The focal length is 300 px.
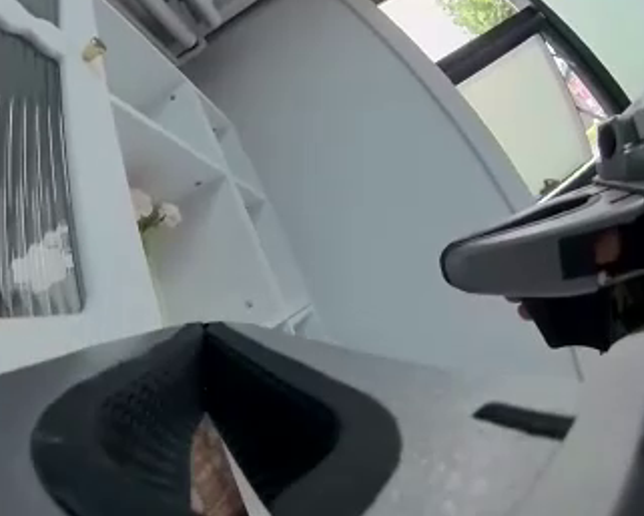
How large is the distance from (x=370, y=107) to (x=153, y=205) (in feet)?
3.433

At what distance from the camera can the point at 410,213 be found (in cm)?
117.3

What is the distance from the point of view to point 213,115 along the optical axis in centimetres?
84.0

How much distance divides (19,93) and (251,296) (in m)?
0.525

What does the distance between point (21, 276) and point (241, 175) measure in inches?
33.99

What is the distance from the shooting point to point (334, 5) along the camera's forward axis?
4.022ft

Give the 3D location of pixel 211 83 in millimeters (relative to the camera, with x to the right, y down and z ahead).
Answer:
(-511, -880, 1291)

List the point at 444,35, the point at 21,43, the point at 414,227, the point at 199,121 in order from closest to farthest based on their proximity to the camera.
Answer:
the point at 21,43, the point at 199,121, the point at 414,227, the point at 444,35

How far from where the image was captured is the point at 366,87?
1203mm

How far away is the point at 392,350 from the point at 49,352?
1.151m

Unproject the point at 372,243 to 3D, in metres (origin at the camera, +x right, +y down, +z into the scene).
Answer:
(0.183, -0.049, 1.184)

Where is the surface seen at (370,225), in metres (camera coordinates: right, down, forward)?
(0.179, -0.115, 1.187)

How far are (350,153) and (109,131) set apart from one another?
108.2 cm

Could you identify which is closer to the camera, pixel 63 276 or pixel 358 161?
pixel 63 276

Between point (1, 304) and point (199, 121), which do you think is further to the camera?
point (199, 121)

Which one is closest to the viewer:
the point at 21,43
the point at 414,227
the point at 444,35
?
the point at 21,43

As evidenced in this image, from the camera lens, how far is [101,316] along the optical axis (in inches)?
6.06

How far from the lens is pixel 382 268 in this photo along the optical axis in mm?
1177

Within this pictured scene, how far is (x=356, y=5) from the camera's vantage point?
1205mm

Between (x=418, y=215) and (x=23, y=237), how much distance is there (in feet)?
3.879

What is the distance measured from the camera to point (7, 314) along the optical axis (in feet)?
0.311

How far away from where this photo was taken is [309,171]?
1.220m

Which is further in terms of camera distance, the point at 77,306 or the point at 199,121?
the point at 199,121
